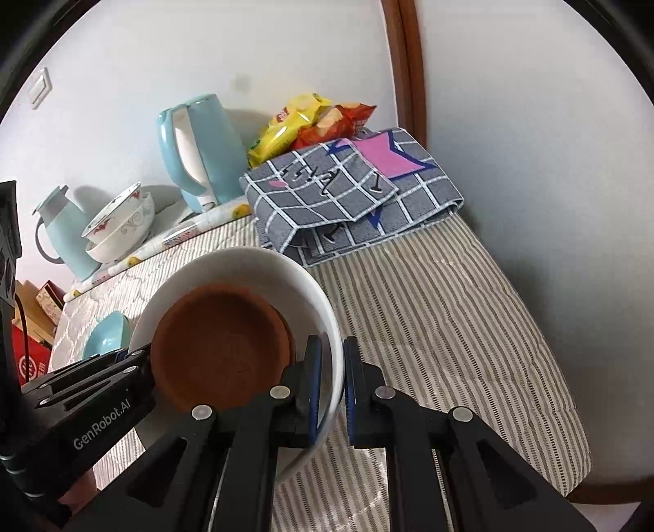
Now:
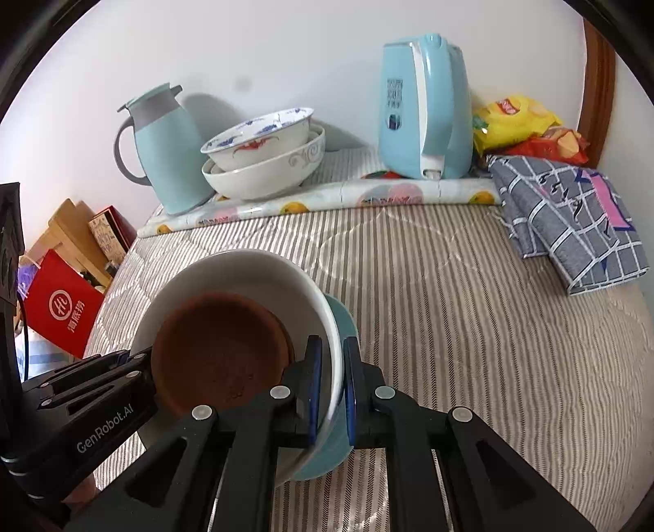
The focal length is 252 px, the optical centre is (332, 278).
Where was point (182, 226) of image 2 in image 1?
[85, 289]
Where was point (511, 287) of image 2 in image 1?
hidden
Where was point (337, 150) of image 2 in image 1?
[174, 203]
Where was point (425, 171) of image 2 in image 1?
[203, 206]
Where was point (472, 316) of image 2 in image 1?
hidden
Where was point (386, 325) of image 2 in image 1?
hidden
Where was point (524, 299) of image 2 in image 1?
hidden
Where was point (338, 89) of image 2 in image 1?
[161, 157]
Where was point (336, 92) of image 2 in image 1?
[161, 159]
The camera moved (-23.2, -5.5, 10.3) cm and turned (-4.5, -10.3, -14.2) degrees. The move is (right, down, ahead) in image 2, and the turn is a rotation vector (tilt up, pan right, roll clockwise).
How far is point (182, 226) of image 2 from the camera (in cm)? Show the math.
In image 1: (85, 289)
Lens distortion: too large to triangulate
Depth by eye ≈ 35.5 cm
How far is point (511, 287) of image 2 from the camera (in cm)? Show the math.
In image 1: hidden, so can't triangulate
Depth by eye ≈ 21.2 cm
